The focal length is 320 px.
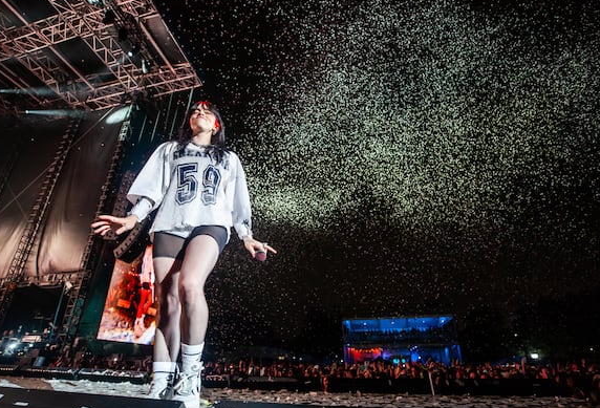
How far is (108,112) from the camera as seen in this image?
1505cm

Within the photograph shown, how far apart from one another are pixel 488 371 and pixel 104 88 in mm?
19420

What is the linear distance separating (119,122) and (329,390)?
46.6ft

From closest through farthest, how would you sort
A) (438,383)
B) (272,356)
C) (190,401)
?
(190,401) < (438,383) < (272,356)

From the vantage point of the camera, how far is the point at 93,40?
12078mm

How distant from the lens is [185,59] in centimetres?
1299

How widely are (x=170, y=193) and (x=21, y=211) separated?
1597 centimetres

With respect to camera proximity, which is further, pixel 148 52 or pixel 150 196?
pixel 148 52

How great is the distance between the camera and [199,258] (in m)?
2.22

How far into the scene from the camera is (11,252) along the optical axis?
13.2 meters

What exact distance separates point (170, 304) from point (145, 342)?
14753mm

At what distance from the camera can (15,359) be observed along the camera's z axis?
9.29 metres

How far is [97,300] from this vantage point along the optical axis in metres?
12.7

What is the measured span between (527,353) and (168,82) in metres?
48.6

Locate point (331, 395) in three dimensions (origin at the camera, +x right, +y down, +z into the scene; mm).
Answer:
(501, 3000, 4893)

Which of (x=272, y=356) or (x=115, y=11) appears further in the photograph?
(x=272, y=356)

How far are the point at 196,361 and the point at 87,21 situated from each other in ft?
44.7

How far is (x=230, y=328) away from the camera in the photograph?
158 feet

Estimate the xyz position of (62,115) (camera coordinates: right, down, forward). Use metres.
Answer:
(-11.54, -4.28, 15.43)

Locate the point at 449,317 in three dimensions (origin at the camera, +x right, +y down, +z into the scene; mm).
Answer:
(15439, 11706, 32325)

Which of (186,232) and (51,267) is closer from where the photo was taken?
(186,232)

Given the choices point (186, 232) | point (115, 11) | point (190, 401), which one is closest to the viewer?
point (190, 401)

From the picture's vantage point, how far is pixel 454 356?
3043 centimetres
